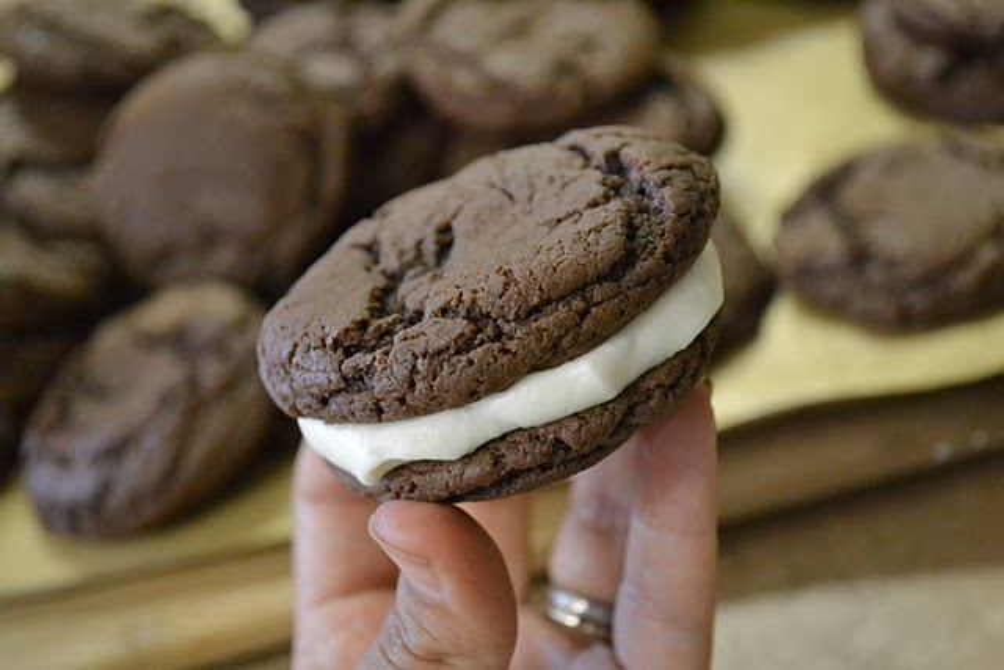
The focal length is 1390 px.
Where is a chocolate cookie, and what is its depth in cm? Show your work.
Location: (501, 303)
Endpoints: (281, 407), (717, 200)
Span in the image = sqrt((717 - 281)^2 + (407 - 200)^2) = 483 px
Real span ≈ 7.0 cm
Distance = focal length * real span / span in the image = 1390 * 7.0 / 483 = 20.1 cm
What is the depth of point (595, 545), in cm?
26.4
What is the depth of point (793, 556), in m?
0.30
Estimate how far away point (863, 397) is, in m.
0.31
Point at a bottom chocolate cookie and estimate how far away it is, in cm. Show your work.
Location: (548, 441)
Endpoints: (363, 495), (705, 369)
Span in the image = sqrt((705 - 363)^2 + (495 - 369)^2) = 364 px
Real span ≈ 5.3 cm
Distance = focal length * real span / span in the image = 1390 * 5.3 / 364 = 20.2 cm
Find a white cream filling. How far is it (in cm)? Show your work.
Location: (534, 388)
Endpoints: (339, 466), (719, 306)
Span in the image = sqrt((719 - 339)^2 + (466 - 306)^2) = 412 px
Real span ≈ 5.9 cm
Distance = focal length * real span / span in the image = 1390 * 5.9 / 412 = 19.9 cm
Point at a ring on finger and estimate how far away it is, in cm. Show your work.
Location: (579, 614)
Endpoints: (545, 597), (612, 631)
Span in the image = sqrt((612 - 545)^2 + (631 - 597)^2) = 75 px
Real span ≈ 1.4 cm
Distance = focal length * real span / span in the image = 1390 * 1.4 / 75 = 25.9 cm
